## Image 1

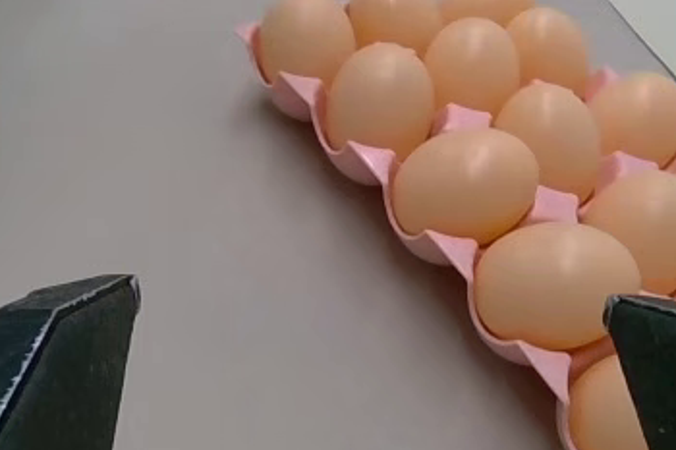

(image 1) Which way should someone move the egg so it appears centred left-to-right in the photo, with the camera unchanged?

left

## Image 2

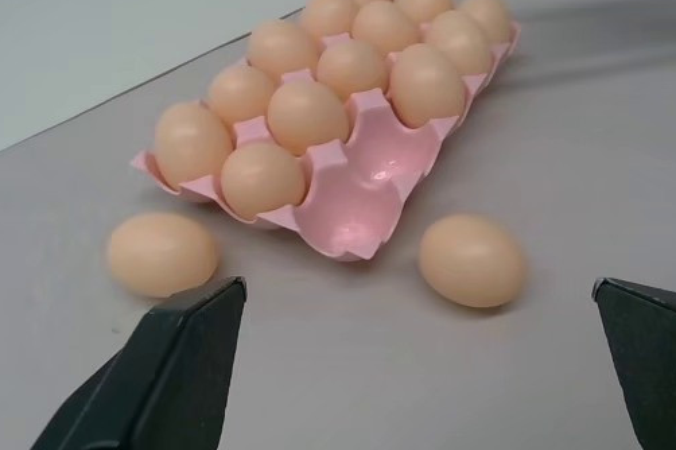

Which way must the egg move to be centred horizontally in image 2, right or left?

left

